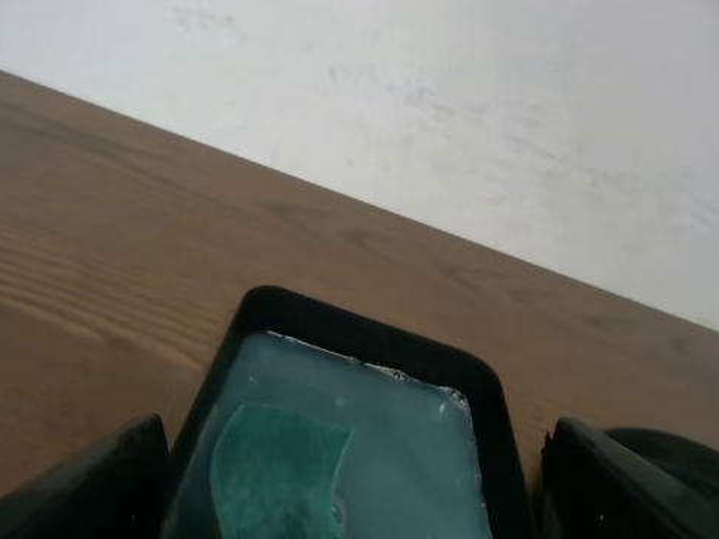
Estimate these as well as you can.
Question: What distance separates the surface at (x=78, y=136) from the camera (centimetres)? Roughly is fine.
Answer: 48 cm.

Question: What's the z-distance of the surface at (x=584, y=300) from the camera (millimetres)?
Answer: 617 mm.

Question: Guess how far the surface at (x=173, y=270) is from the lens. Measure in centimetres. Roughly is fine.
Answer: 37 cm.

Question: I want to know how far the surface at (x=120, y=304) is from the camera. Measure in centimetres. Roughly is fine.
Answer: 32 cm.

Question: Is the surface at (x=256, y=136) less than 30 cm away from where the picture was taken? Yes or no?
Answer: No.

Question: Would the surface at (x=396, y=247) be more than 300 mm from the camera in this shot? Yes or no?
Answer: Yes.

